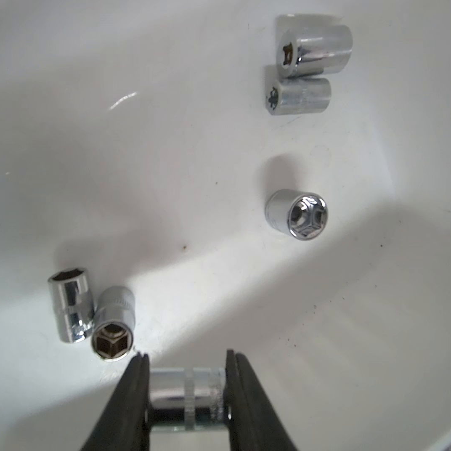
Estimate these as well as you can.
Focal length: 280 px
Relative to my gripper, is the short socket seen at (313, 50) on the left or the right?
right

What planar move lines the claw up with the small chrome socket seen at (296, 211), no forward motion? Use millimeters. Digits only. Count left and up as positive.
-44, +34

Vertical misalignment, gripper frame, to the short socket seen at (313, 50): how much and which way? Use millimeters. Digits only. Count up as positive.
+90

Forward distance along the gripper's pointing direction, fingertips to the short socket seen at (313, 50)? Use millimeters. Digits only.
65

